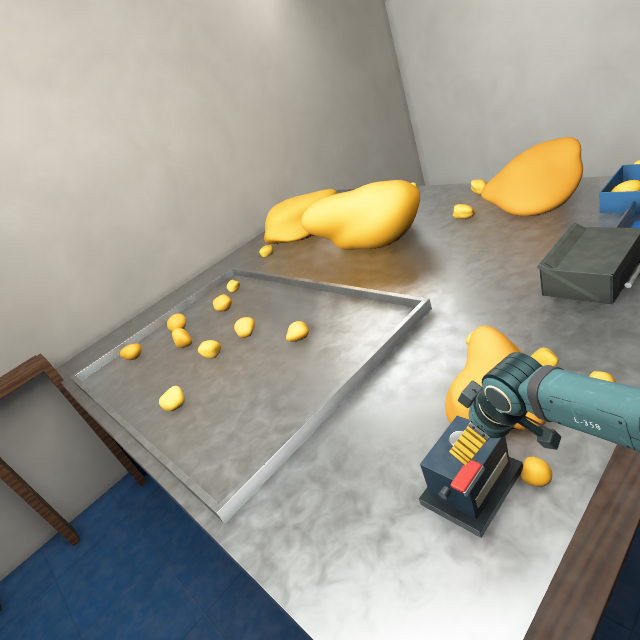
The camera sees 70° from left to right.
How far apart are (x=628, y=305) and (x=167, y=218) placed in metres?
2.182

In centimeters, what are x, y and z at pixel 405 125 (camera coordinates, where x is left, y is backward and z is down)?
(-70.6, -373.8, -160.7)

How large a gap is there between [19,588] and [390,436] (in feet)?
7.056

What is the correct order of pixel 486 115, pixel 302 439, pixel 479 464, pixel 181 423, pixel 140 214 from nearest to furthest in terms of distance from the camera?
pixel 479 464, pixel 302 439, pixel 181 423, pixel 140 214, pixel 486 115

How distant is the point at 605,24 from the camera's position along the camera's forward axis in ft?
8.456

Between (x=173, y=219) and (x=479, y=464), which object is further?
(x=173, y=219)

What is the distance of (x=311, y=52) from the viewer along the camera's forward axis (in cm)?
298.0

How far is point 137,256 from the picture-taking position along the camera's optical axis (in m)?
2.439

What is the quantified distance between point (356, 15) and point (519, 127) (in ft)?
4.585

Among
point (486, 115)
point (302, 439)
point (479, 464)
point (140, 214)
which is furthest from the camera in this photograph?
point (486, 115)

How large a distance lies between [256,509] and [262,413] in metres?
0.341

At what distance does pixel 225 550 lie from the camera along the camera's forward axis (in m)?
1.064

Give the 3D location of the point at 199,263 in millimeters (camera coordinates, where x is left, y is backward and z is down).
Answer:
(717, -2693, -336)

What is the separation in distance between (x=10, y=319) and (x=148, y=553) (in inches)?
49.50

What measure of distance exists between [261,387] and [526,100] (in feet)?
9.267

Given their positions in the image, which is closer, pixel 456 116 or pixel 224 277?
pixel 224 277

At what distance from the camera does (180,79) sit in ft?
7.986

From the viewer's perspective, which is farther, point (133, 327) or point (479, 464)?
point (133, 327)

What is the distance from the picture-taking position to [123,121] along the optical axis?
2.278 meters

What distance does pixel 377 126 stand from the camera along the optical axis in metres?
3.517

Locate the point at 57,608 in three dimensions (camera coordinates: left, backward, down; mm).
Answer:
(1167, -2010, 1282)

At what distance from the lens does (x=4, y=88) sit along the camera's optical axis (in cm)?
193.8

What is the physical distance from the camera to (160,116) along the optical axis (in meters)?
2.396
